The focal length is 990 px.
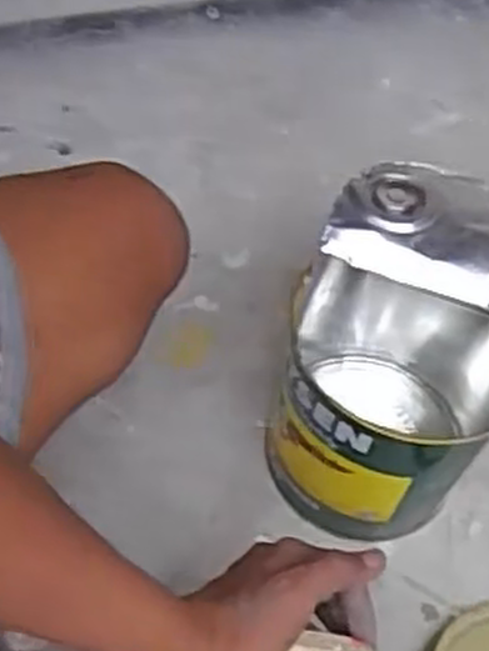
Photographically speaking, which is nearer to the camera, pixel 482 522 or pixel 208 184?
pixel 482 522

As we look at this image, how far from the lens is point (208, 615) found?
54.8cm

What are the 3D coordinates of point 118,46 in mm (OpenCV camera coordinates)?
(-137, -301, 1049)

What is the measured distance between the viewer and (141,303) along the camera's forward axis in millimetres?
672

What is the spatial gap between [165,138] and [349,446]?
44.3 cm

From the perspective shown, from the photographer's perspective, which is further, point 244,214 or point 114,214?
point 244,214

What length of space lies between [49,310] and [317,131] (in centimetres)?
46.6

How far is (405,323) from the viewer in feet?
2.867

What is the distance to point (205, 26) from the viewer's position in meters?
1.072

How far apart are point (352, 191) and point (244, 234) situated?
0.218 meters

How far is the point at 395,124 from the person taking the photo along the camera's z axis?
1028 millimetres

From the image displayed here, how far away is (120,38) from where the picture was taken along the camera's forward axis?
1.056m

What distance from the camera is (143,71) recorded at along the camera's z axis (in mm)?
1028

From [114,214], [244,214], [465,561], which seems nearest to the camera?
[114,214]

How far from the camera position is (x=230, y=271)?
0.927 metres

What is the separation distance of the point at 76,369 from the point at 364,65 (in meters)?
0.560

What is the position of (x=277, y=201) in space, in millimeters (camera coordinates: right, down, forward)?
(31, -123, 975)

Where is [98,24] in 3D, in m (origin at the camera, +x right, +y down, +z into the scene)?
(-0.161, -0.331, 1.064)

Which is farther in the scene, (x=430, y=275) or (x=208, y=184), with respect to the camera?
(x=208, y=184)

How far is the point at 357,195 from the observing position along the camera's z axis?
2.443 feet

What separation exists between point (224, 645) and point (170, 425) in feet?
1.099

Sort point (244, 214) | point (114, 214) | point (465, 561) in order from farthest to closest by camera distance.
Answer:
point (244, 214) → point (465, 561) → point (114, 214)

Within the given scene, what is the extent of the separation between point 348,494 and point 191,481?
0.140 m
